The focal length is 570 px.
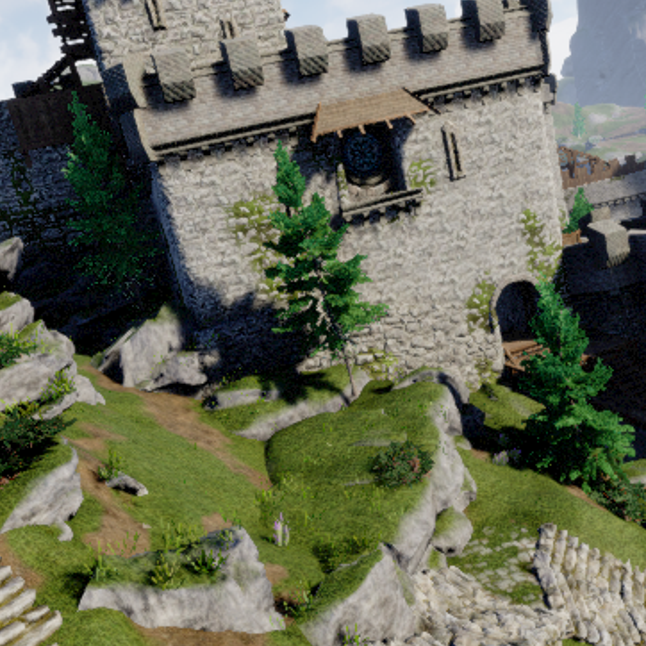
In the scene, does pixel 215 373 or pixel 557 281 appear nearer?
pixel 215 373

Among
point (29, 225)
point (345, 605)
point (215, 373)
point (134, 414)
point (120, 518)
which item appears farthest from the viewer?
point (29, 225)

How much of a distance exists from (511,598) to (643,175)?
225 feet

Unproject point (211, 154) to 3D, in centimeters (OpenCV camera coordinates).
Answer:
(-496, -743, 2481)

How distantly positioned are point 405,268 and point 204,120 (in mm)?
11736

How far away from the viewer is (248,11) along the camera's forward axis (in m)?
29.5

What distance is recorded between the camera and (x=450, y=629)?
1370cm

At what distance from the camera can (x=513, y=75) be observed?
1115 inches

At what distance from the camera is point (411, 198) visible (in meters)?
27.4

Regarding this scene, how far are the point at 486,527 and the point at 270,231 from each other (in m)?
15.1

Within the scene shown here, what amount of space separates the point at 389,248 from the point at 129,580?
2077cm

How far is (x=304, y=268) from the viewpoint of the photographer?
22705 mm

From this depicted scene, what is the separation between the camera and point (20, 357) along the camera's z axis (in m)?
14.6

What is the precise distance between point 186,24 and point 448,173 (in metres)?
15.4

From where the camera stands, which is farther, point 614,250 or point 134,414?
point 614,250

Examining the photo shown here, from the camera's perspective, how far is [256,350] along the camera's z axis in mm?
25893

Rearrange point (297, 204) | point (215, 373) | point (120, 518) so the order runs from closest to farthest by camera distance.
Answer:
point (120, 518) → point (297, 204) → point (215, 373)

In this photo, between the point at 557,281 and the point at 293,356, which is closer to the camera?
the point at 293,356

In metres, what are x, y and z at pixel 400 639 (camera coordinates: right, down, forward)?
(1.71, 7.10, 13.03)

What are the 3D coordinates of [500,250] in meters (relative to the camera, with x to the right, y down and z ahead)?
(9.07, -3.74, 29.81)

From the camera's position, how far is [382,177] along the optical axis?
91.4 feet

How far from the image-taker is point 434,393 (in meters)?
23.2

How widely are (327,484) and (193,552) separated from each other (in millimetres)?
7895
